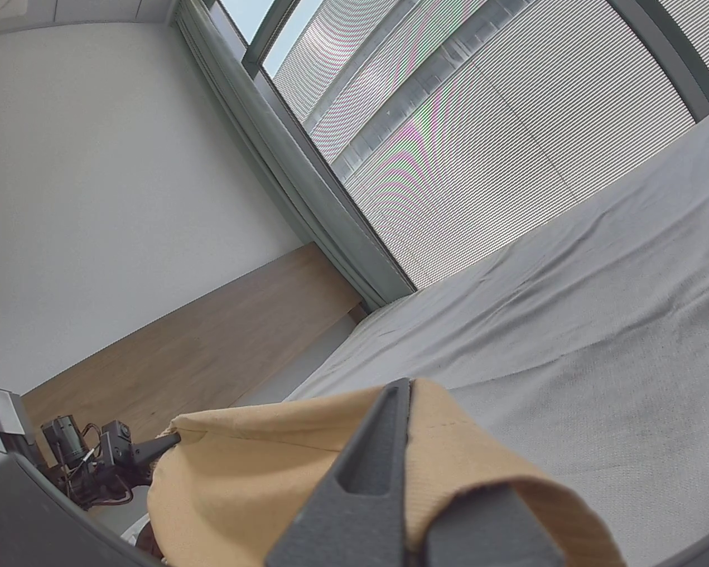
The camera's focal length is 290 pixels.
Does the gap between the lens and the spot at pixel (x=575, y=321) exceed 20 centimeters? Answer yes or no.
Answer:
yes
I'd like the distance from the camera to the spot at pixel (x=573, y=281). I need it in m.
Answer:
Estimated at 0.390 meters.
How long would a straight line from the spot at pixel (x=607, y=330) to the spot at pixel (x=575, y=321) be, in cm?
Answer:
I'd say 6.0 centimeters.
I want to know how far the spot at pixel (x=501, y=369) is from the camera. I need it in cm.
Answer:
I'd say 35.8 centimeters.
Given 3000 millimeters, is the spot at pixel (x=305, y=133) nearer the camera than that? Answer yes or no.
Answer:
yes
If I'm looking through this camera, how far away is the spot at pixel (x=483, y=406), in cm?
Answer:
It's roughly 32.4 centimeters from the lens.
